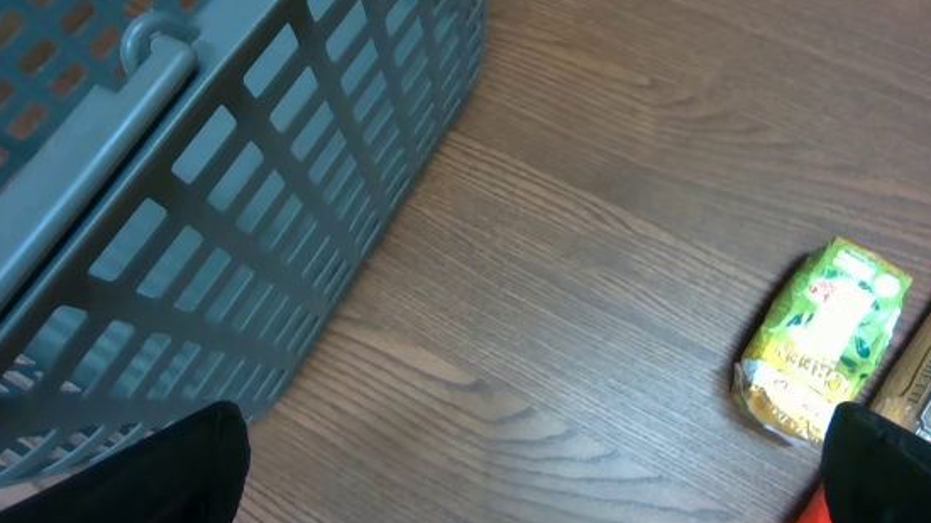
Horizontally, the basket near 181,210 is offset from the gripper to the left.
Counting only the direction the gripper points, the basket near 181,210 is ahead of the jaw tips by 8.9 centimeters.
From the hand camera's perspective, the basket near 181,210 is offset from the gripper centerline by 0.4 centimeters up.
